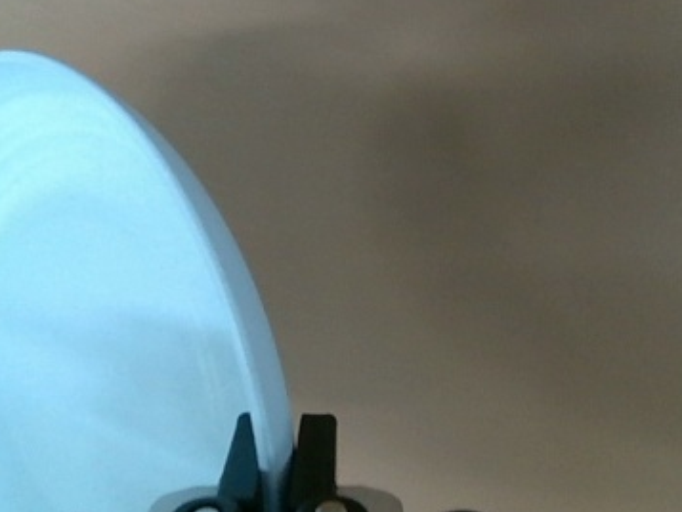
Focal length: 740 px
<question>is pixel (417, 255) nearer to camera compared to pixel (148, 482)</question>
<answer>no</answer>
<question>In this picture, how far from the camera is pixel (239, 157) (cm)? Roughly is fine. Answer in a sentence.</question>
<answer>Pixel (239, 157) lies at roughly 38 centimetres from the camera.</answer>
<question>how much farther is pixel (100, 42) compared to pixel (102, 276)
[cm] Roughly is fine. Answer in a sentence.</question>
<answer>Seen from the camera, pixel (100, 42) lies further off than pixel (102, 276) by about 18 centimetres.</answer>
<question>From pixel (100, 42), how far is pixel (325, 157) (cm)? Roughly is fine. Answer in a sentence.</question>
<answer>The distance separating pixel (100, 42) and pixel (325, 157) is roughly 14 centimetres.</answer>
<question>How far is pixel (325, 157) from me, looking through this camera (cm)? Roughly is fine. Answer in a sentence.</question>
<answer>Measured from the camera, pixel (325, 157) is 36 centimetres away.</answer>
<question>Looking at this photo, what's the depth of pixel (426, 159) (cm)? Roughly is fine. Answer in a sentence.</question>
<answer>From the lens, pixel (426, 159) is about 33 centimetres away.</answer>
